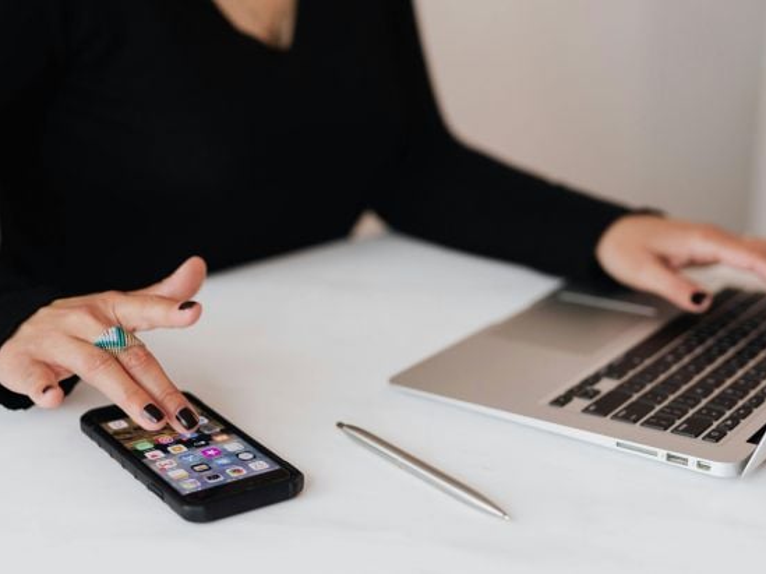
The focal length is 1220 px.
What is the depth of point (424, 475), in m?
0.740
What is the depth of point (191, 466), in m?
0.737
